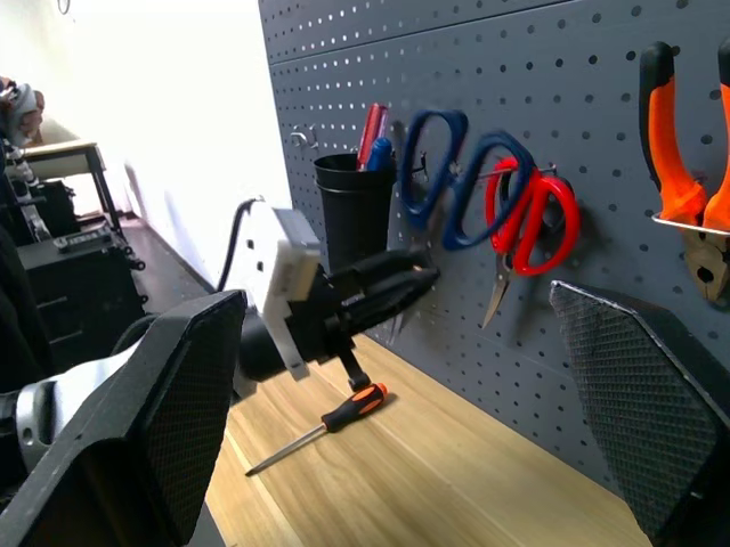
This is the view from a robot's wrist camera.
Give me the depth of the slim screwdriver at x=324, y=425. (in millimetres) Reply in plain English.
The camera is separated from the slim screwdriver at x=324, y=425 by 515mm.
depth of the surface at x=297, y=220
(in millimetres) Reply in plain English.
The surface at x=297, y=220 sits 250mm from the camera.
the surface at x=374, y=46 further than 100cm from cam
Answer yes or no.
No
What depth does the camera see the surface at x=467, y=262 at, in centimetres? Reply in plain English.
The z-distance from the camera to the surface at x=467, y=262 is 46.6cm.
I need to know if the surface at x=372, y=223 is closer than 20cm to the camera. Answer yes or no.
No
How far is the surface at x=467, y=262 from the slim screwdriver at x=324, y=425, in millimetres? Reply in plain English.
As the crow flies, the surface at x=467, y=262 to the slim screwdriver at x=324, y=425 is 245mm.
